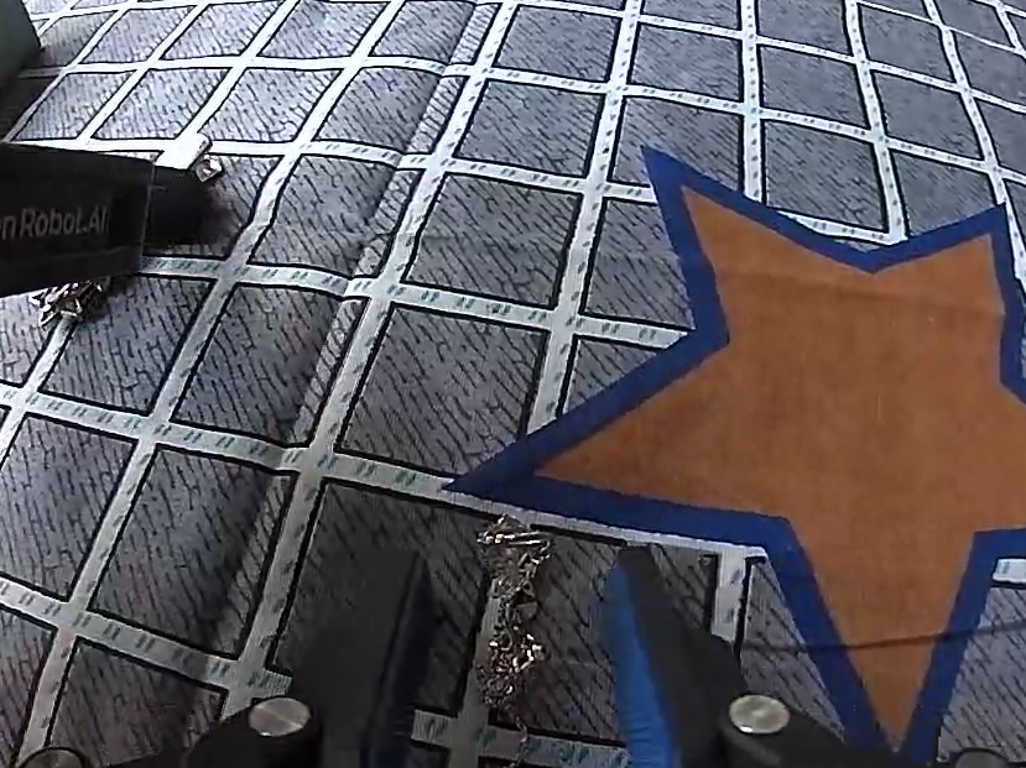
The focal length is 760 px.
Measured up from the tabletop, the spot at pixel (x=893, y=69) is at 0.0 cm.
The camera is 12.7 cm above the tabletop.
